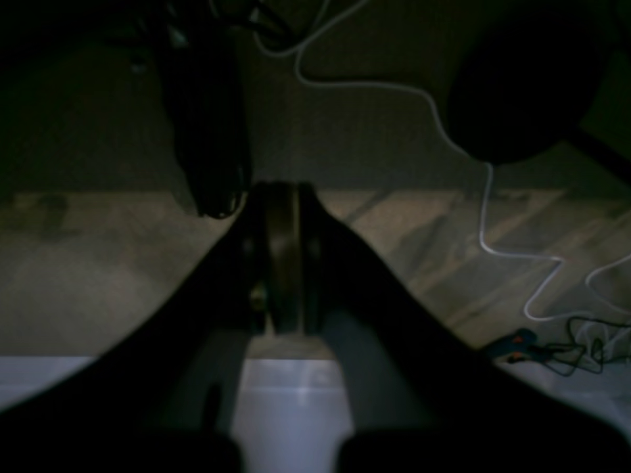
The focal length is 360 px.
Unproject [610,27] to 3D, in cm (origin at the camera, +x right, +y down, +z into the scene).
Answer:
(42.6, -30.3, 54.0)

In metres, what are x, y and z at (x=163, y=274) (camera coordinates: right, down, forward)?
(-0.326, 0.082, 0.754)

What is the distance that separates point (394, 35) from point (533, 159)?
343 mm

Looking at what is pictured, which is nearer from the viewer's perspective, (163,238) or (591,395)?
(163,238)

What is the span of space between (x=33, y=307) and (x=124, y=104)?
1.863ft

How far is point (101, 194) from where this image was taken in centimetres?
63.0

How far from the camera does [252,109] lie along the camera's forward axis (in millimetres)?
573

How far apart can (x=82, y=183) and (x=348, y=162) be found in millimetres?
473

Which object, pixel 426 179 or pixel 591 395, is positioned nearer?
pixel 426 179

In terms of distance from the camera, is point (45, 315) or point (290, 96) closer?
point (290, 96)

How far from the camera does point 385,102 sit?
23.05 inches

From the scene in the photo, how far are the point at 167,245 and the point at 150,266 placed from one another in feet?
0.239

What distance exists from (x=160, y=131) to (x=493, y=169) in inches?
23.09

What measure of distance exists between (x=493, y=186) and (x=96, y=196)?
28.79 inches

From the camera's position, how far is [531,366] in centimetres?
102.5

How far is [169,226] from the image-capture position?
68.3 centimetres

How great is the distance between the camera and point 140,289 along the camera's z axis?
0.775 metres

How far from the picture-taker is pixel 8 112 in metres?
0.531

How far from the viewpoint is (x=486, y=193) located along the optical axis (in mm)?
703

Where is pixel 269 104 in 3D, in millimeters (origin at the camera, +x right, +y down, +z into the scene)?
(-74, -211, 571)

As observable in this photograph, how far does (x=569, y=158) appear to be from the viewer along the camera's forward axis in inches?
26.30
